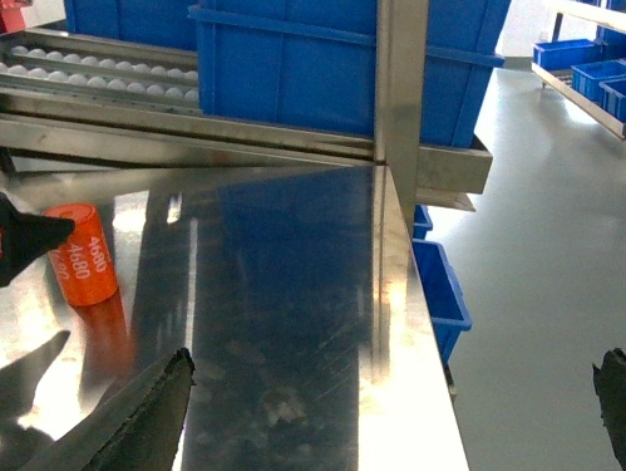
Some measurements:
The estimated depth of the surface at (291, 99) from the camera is 828 mm.
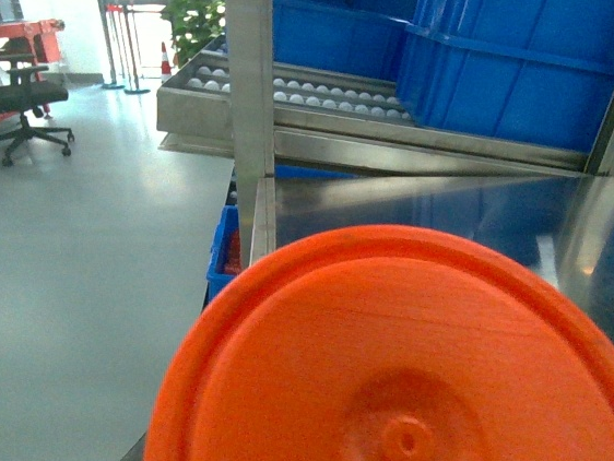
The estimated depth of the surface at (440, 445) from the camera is 70 mm.
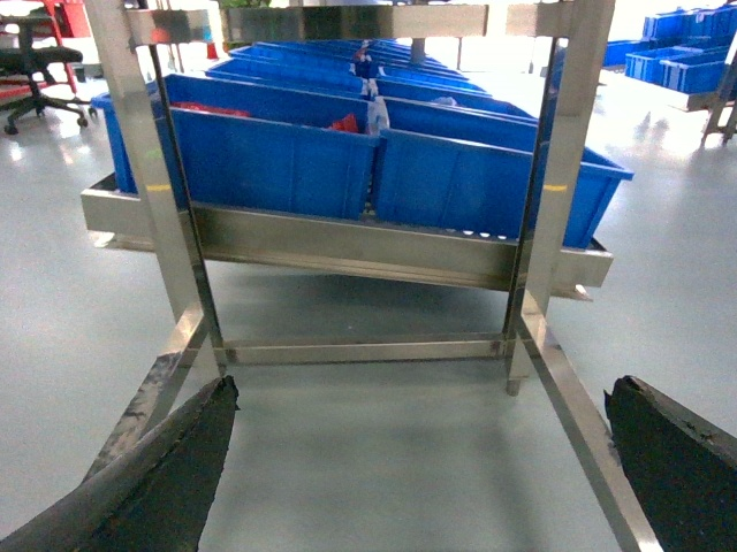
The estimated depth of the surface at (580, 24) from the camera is 562 mm.
